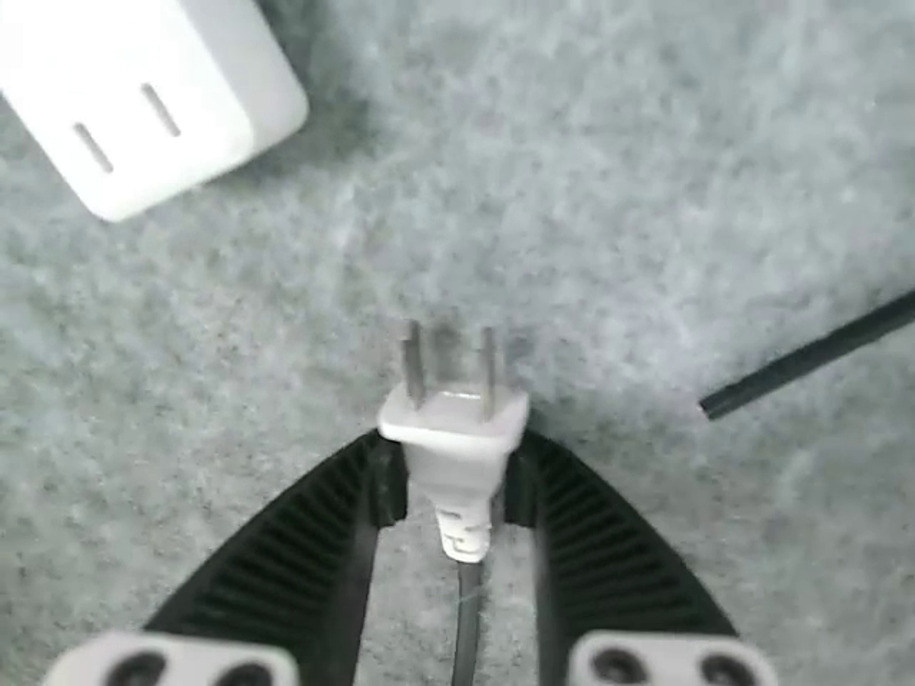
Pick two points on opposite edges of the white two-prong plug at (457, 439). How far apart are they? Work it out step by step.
Physical span ≈ 2.3 cm
Edges: (379, 417), (508, 455)
Apparent span = √((508 − 379)² + (455 − 417)²) = 134 px
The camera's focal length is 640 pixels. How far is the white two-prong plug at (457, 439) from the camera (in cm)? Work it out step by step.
Distance = focal length × physical span ÷ apparent span = 640 × 2.3 ÷ 134 = 11.0 cm
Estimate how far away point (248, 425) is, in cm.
12.6
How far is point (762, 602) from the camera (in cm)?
12.6
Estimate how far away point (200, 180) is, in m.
0.08
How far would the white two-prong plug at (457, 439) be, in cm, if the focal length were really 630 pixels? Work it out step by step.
Distance = focal length × physical span ÷ apparent span = 630 × 2.3 ÷ 134 = 10.8 cm
